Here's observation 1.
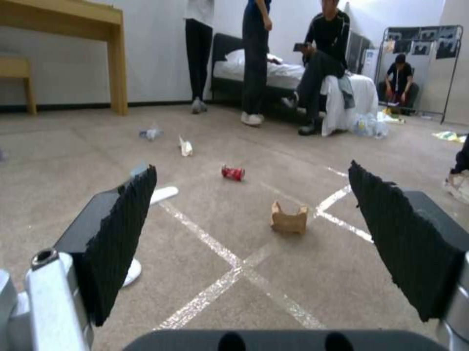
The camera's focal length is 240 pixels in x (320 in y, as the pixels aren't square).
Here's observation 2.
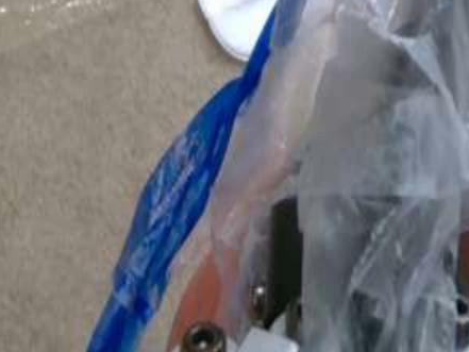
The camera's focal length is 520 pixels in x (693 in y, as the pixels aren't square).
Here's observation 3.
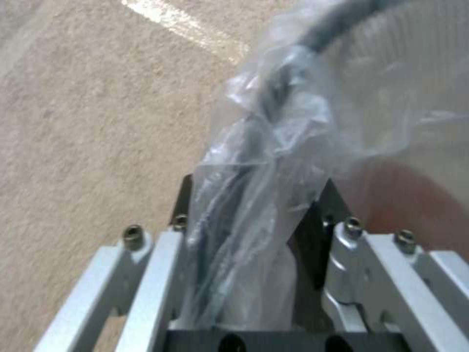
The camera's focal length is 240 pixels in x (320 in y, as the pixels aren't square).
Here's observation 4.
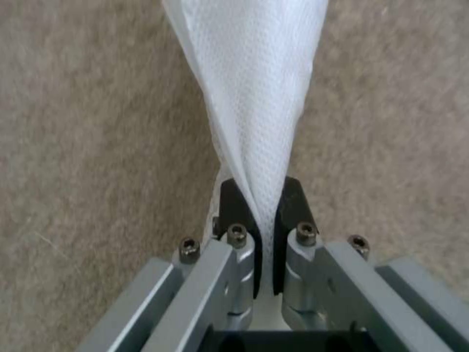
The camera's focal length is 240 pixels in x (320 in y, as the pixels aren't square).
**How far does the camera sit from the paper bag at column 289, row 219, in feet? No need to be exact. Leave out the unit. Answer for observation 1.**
3

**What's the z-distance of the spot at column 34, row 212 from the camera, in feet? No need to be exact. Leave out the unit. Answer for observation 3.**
1

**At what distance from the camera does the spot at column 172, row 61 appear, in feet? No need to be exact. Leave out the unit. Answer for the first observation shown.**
11

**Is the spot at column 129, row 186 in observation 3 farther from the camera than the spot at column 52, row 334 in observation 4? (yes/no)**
Yes

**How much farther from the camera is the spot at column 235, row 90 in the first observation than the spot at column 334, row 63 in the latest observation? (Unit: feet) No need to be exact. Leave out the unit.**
11

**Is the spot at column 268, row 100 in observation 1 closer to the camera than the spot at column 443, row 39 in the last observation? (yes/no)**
No

